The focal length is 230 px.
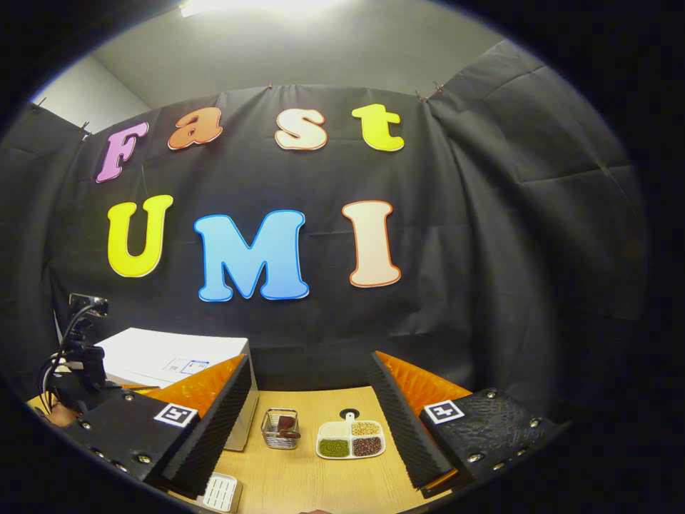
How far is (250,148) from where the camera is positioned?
63.8cm

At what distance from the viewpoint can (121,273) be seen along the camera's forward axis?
19.54 inches

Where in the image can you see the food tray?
[349, 439]

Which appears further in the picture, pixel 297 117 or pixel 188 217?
pixel 297 117

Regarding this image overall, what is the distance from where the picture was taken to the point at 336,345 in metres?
0.67

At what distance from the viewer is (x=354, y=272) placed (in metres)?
0.70

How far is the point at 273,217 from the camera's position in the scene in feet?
2.15

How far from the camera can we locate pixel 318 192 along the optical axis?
0.69 m

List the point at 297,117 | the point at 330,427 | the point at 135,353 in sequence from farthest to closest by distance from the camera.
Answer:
the point at 297,117, the point at 330,427, the point at 135,353

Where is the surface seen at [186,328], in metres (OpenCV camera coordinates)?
(-0.486, 0.261, 0.567)

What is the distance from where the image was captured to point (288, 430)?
1.145 ft

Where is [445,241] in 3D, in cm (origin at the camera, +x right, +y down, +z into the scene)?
(34.9, -5.9, 71.4)

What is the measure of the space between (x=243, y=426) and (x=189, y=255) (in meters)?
0.57

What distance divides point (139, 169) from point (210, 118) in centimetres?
34.9

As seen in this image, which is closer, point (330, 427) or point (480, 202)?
point (330, 427)

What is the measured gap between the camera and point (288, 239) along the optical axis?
0.66 meters

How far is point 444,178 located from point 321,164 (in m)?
0.44

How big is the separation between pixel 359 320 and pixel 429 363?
13.13 inches
